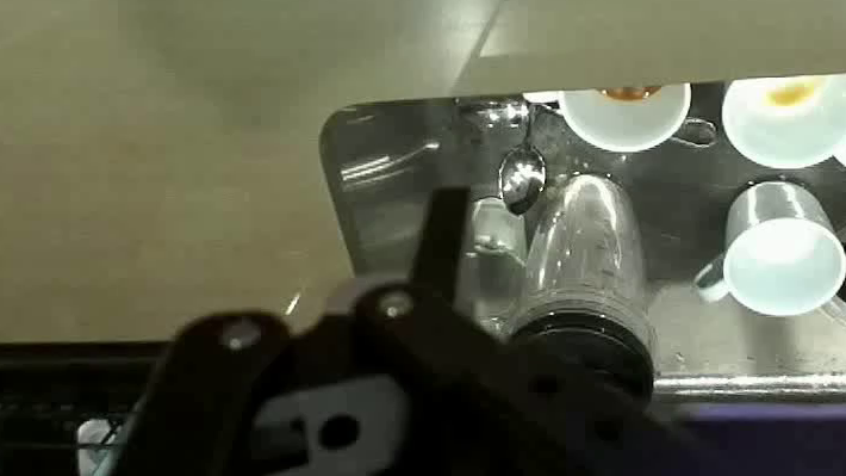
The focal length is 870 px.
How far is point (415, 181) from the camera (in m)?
0.670
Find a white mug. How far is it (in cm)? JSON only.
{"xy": [777, 270], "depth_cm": 66.0}
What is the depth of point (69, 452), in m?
0.602
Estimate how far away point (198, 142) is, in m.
0.507
